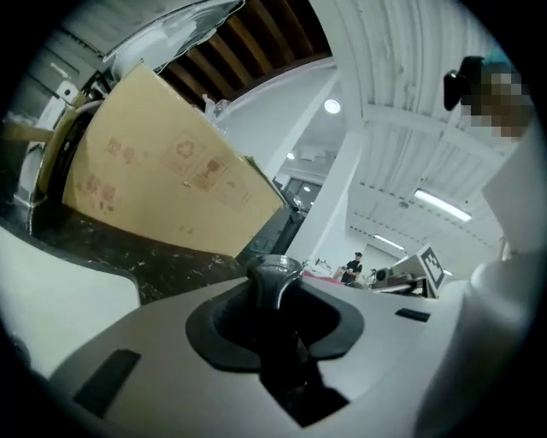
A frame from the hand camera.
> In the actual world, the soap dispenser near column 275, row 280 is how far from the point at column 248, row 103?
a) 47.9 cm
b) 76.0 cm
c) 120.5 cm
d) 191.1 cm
d) 191.1 cm
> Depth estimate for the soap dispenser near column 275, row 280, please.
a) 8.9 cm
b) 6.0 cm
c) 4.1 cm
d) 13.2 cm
a) 8.9 cm
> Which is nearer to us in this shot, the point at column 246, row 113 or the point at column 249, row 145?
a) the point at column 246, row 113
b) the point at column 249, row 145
b) the point at column 249, row 145
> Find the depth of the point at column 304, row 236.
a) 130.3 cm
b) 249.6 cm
a) 130.3 cm
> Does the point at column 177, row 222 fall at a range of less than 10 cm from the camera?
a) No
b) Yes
a) No
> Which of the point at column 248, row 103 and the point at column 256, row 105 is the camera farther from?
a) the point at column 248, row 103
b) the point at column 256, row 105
a) the point at column 248, row 103
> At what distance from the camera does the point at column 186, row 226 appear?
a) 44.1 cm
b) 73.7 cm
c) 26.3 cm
c) 26.3 cm
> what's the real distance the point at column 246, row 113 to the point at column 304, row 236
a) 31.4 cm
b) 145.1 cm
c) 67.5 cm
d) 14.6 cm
b) 145.1 cm
